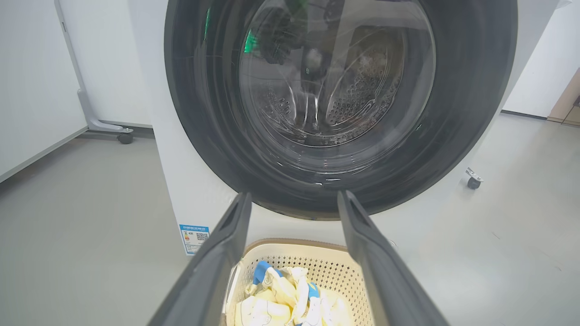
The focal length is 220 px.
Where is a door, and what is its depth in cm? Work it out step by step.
Pixel: (466, 90)
Endpoints: (176, 110), (496, 110)
Apparent size = 496 - 176 = 320 px
Real size ~ 43.9 cm
Depth = focal length * real size / apparent size = 220 * 43.9 / 320 = 30.2 cm
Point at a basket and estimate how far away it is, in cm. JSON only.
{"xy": [290, 254], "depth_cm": 47.3}
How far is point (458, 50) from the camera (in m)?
0.273
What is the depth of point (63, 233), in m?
0.569
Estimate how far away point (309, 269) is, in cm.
48.9
